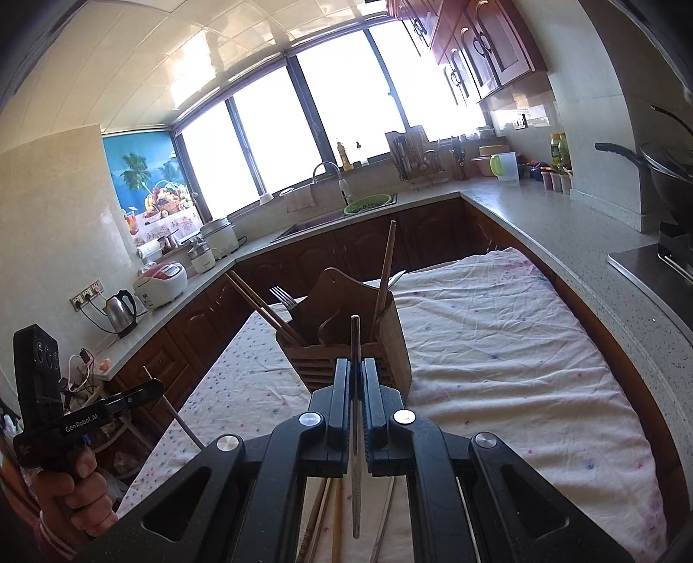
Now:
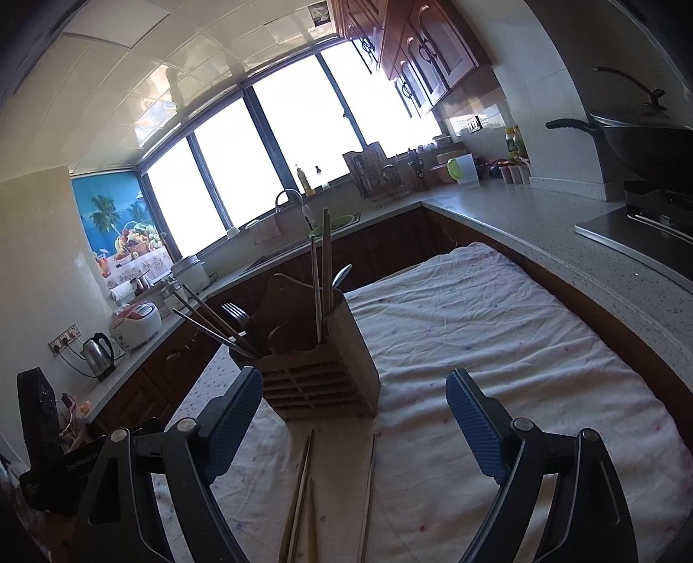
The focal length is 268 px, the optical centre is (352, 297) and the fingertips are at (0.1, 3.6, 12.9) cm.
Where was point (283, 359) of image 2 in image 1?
[330, 350]
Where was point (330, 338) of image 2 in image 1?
[380, 338]
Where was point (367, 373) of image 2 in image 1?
[403, 370]
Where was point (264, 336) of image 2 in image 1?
[314, 327]
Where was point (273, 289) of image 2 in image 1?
[325, 280]
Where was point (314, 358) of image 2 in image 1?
[361, 353]
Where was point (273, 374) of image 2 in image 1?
[316, 361]
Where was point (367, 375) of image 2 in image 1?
[403, 371]
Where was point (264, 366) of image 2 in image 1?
[310, 353]
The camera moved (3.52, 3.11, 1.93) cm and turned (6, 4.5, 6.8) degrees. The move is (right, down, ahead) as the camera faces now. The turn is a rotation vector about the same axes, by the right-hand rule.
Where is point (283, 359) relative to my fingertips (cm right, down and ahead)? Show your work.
In image 1: (330, 350)
Lens distortion: too large to triangulate
Depth by eye: about 28.1 cm
Right of the camera: about -7.6 cm
Down from the camera: about 6.8 cm
From the fingertips = (right, down, depth) - fingertips = (-7.6, 6.8, 28.1) - (0.1, 3.6, 12.9) = (-7.7, 3.2, 15.2) cm
Between the fingers? no
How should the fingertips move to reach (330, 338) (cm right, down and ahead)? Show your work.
In image 1: (380, 338)
Lens distortion: small
Without the rotation = (380, 338) rotated by (-6, -4.5, -6.8) degrees = (366, 364)
Shift in x = 366 - 330 = 36 px
Pixels from centre = 366 - 352 = 14 px
Depth = (focal length * move right - pixels from centre * move ahead) / shift = (268 * 3.52 - 14 * 1.93) / 36 = (943.36 - 27.02) / 36 = 916.34 / 36 = 25.5 cm
Right of the camera = (x - centre x) * depth / focal length = (330 - 352) * 25.5 / 268 = -2.1 cm
Down from the camera = (y - centre y) * depth / focal length = (338 - 297) * 25.5 / 268 = 3.9 cm
From the fingertips = (right, down, depth) - fingertips = (-2.1, 3.9, 25.5) - (0.1, 3.6, 12.9) = (-2.2, 0.3, 12.6) cm
Between the fingers? no
